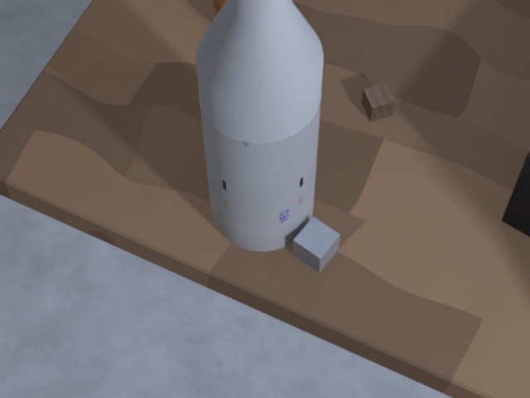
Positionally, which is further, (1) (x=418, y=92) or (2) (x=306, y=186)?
(1) (x=418, y=92)

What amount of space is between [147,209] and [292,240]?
111 mm

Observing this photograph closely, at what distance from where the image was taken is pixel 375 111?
84.2 cm

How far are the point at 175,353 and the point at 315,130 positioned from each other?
3.383 ft

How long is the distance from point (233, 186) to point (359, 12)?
9.85 inches

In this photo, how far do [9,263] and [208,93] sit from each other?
117.5 cm

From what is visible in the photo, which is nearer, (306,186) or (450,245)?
(306,186)

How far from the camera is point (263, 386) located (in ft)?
5.42

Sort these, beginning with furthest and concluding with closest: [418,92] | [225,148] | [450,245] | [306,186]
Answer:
[418,92] > [450,245] > [306,186] > [225,148]

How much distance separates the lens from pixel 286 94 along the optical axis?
63.4 cm

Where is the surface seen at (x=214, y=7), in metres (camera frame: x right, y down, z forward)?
(-0.040, -0.151, 0.872)

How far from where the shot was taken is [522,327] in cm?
77.0

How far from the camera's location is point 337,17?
0.90m

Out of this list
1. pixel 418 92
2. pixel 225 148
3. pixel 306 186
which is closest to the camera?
pixel 225 148

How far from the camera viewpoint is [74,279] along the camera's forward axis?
1.74 meters

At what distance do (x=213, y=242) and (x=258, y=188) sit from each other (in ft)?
0.33

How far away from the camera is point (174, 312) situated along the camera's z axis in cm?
170.9

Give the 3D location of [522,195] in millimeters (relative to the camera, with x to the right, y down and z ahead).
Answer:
(179, -3, 767)

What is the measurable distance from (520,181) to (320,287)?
0.517 ft

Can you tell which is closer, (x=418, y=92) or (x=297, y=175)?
(x=297, y=175)

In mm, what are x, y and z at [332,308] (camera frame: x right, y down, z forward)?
(48, 77, 778)

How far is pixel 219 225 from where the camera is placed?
0.80 m

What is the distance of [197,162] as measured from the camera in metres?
0.84
